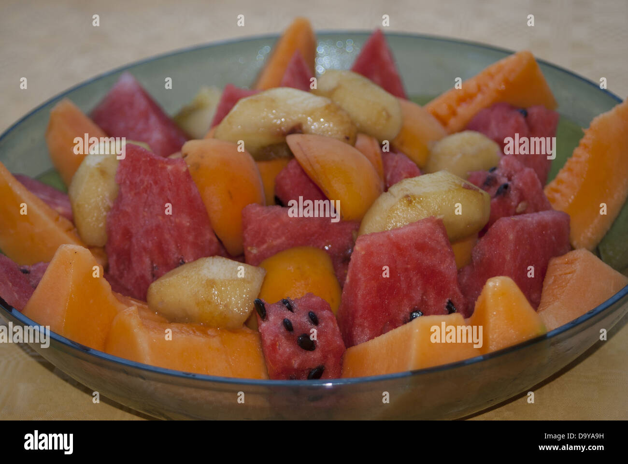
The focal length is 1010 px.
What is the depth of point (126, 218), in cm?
49.7
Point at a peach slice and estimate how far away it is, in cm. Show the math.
Pixel: (225, 186)
Opposite edges: (209, 138), (242, 251)
Size in pixels = sqrt((242 - 209)**2 + (251 - 138)**2) = 118 px
Real size ~ 5.7 cm
Depth = focal length * real size / size in pixels = 1010 * 5.7 / 118 = 48.8 cm
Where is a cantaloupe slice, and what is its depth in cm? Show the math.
Pixel: (186, 346)
Opposite edges: (108, 334), (263, 360)
Size in pixels = sqrt((263 - 108)**2 + (360 - 334)**2) = 157 px
Real size ~ 6.8 cm
Depth = focal length * real size / size in pixels = 1010 * 6.8 / 157 = 43.7 cm
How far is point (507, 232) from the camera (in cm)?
46.9
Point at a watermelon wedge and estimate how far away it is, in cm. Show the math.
Pixel: (379, 65)
Opposite edges: (366, 41), (399, 97)
Size in pixels = sqrt((399 - 366)**2 + (97 - 41)**2) = 65 px
Real size ~ 4.0 cm
Depth = focal length * real size / size in pixels = 1010 * 4.0 / 65 = 62.2 cm
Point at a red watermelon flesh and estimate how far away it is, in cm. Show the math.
Pixel: (153, 223)
Opposite edges: (143, 299), (159, 157)
Size in pixels = sqrt((159 - 143)**2 + (299 - 157)**2) = 143 px
Real size ~ 7.0 cm
Depth = focal length * real size / size in pixels = 1010 * 7.0 / 143 = 49.4 cm
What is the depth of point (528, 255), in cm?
47.4
